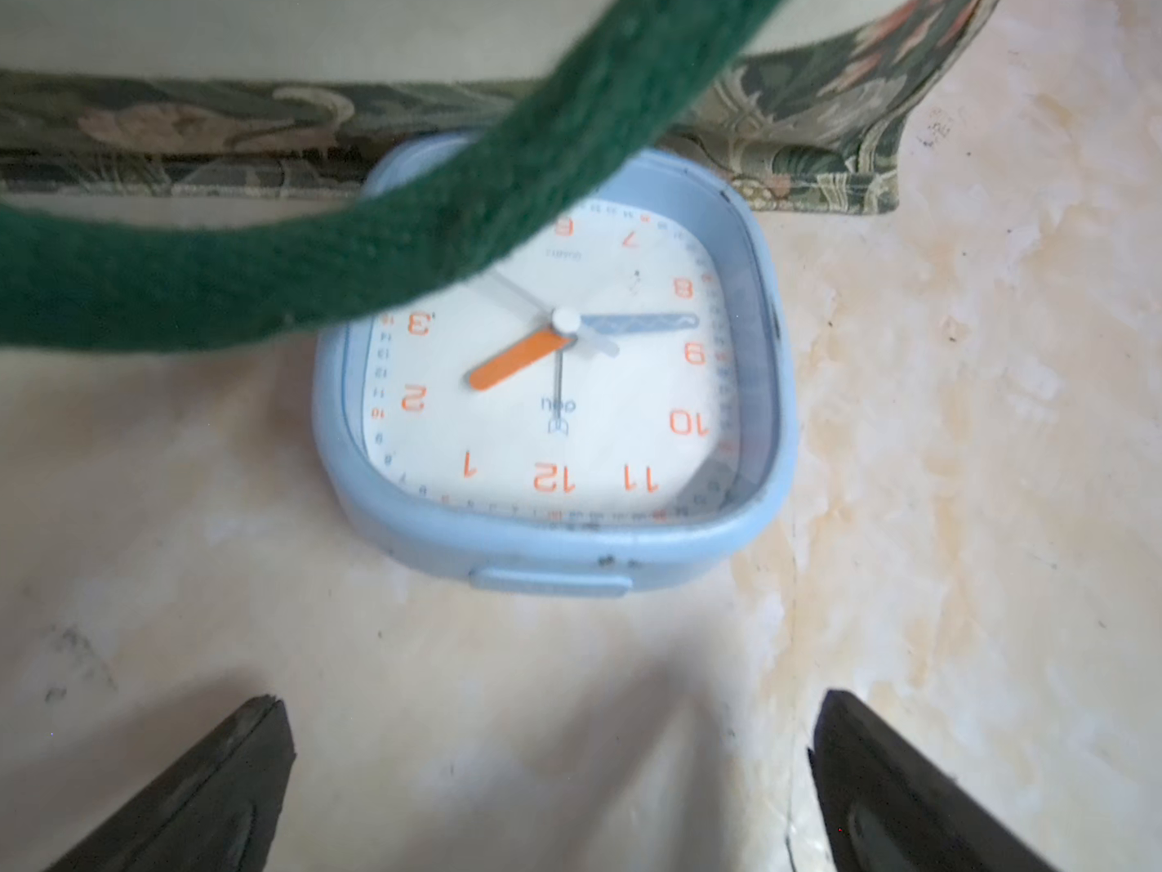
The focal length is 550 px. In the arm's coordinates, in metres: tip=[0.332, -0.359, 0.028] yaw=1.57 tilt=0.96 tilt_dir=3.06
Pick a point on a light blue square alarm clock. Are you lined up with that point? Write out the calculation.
Light blue square alarm clock: at (558, 389)
Where the gripper would land if it went straight down: (533, 728)
Offset right in the picture ≈ 0.001 m
Offset up in the picture ≈ 0.056 m
Picture right, in the arm's axes = (cos(yaw), sin(yaw)) = (cos(1.57), sin(1.57)) = (0.001, 1.000)
Picture up, in the arm's axes = (-sin(yaw), cos(yaw)) = (-1.000, 0.001)
Move = offset right · picture right + offset up · picture up = 0.001 · (0.001, 1.000) + 0.056 · (-1.000, 0.001) = (-0.056, 0.001) m
New position = tip + move = (0.332, -0.359) + (-0.056, 0.001) = (0.276, -0.358) m
Length of the move = √((-0.056)² + 0.001²) = 0.056 m
Lined up (within 0.02 m)? 0.056 ≥ 0.02, so no
